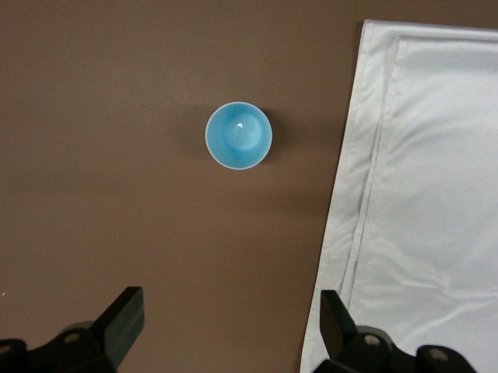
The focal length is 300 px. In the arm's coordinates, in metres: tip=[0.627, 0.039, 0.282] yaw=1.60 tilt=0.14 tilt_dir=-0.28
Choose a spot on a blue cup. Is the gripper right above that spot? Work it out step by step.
Blue cup: pixel (238, 135)
Going straight down, the gripper lands at: (252, 190)
Error right in the image: about -0.018 m
Error up in the image: about 0.080 m
Image right, in the arm's axes = (cos(yaw), sin(yaw)) = (cos(1.60), sin(1.60)) = (-0.029, 1.000)
Image up, in the arm's axes = (-sin(yaw), cos(yaw)) = (-1.000, -0.029)
Move = error right * image right + error up * image up = -0.018 * (-0.029, 1.000) + 0.080 * (-1.000, -0.029) = (-0.079, -0.020) m
Target = tip + move = (0.627, 0.039) + (-0.079, -0.020) = (0.548, 0.019) m
Distance to move = sqrt((-0.079)^2 + (-0.020)^2) = 0.081 m
Lined up (within 0.02 m)? 0.081 >= 0.02, so no
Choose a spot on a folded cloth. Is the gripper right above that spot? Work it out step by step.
Folded cloth: pixel (420, 194)
Going straight down, the gripper lands at: (252, 190)
Error right in the image: about 0.245 m
Error up in the image: about -0.009 m
Image right, in the arm's axes = (cos(yaw), sin(yaw)) = (cos(1.60), sin(1.60)) = (-0.029, 1.000)
Image up, in the arm's axes = (-sin(yaw), cos(yaw)) = (-1.000, -0.029)
Move = error right * image right + error up * image up = 0.245 * (-0.029, 1.000) + (-0.009) * (-1.000, -0.029) = (0.002, 0.245) m
Target = tip + move = (0.627, 0.039) + (0.002, 0.245) = (0.629, 0.284) m
Distance to move = sqrt(0.002^2 + 0.245^2) = 0.245 m
Lined up (within 0.02 m)? 0.245 >= 0.02, so no
